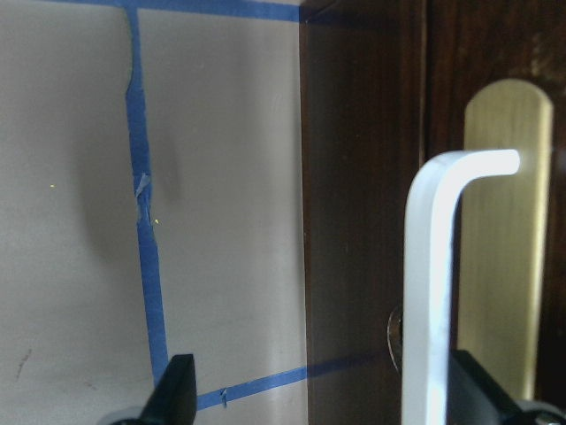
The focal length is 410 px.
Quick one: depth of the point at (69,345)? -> 23.0 centimetres
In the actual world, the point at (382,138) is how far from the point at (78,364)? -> 20.7 centimetres
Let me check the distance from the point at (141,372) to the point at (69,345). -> 4.4 centimetres
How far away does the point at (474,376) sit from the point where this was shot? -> 12.4 centimetres
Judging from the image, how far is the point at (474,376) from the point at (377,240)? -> 8.9 centimetres
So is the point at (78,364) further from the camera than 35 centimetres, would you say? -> No
